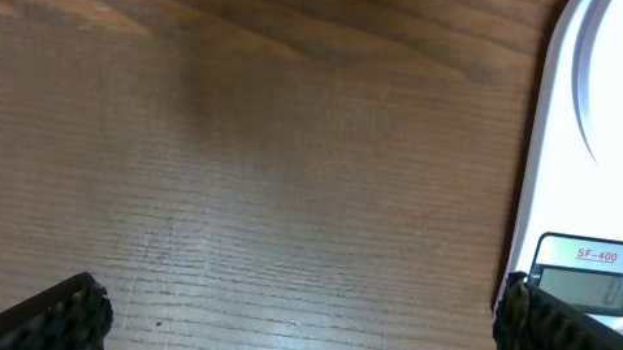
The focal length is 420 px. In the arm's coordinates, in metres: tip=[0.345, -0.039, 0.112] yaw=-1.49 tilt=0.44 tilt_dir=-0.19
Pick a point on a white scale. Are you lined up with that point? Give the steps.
White scale: pixel (618, 238)
Spot straight below the gripper: (277, 214)
Error right in the image ≈ 0.172 m
Error up in the image ≈ -0.011 m
Image right, in the arm's axes = (cos(yaw), sin(yaw)) = (cos(-1.49), sin(-1.49)) = (0.081, -0.997)
Image up, in the arm's axes = (-sin(yaw), cos(yaw)) = (0.997, 0.081)
Move = error right · image right + error up · image up = 0.172 · (0.081, -0.997) + (-0.011) · (0.997, 0.081) = (0.003, -0.172) m
New position = tip + move = (0.345, -0.039) + (0.003, -0.172) = (0.348, -0.211) m
Length of the move = √(0.003² + (-0.172)²) = 0.172 m
Lined up (within 0.02 m)? 0.172 ≥ 0.02, so no
